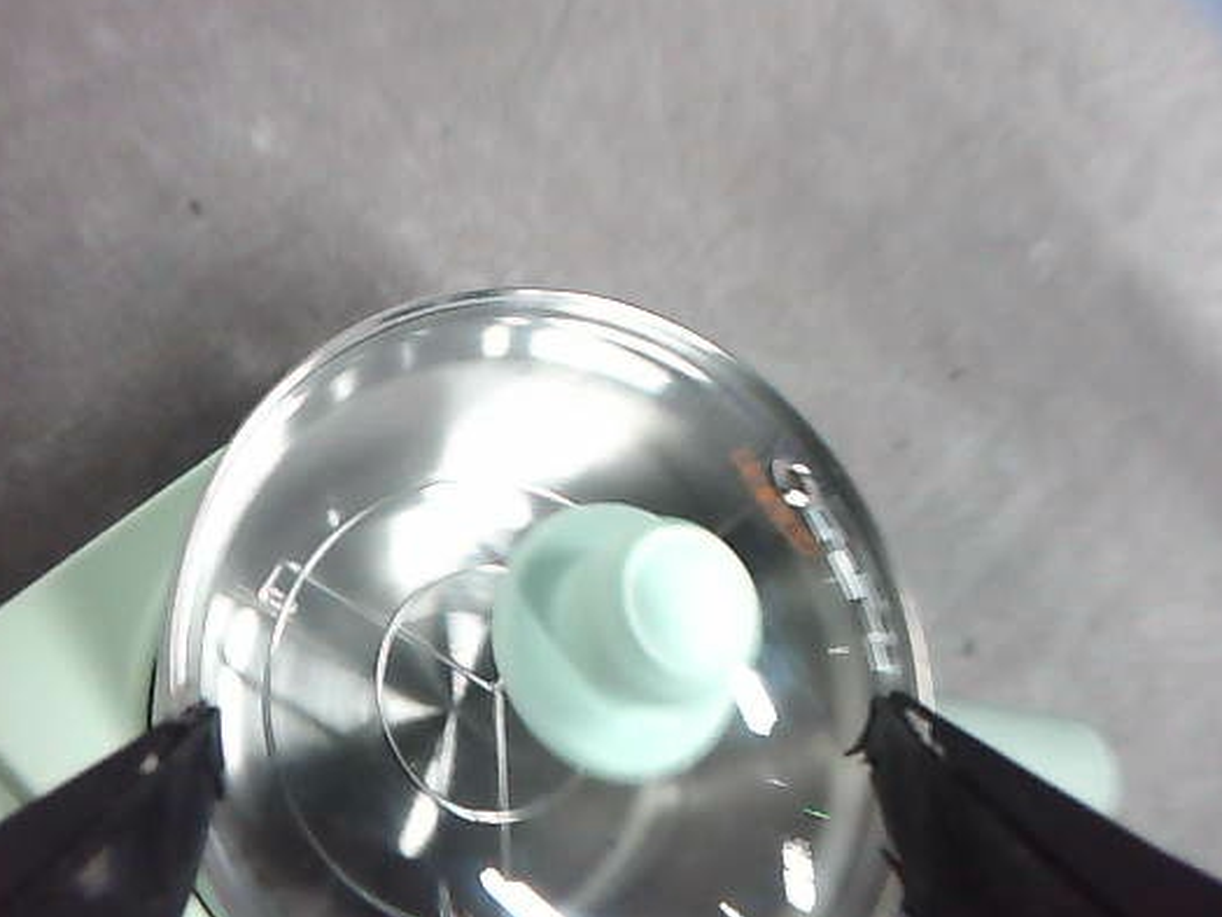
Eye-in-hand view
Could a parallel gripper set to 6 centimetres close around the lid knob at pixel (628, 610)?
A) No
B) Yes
B
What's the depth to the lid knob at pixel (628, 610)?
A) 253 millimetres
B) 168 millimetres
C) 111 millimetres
B
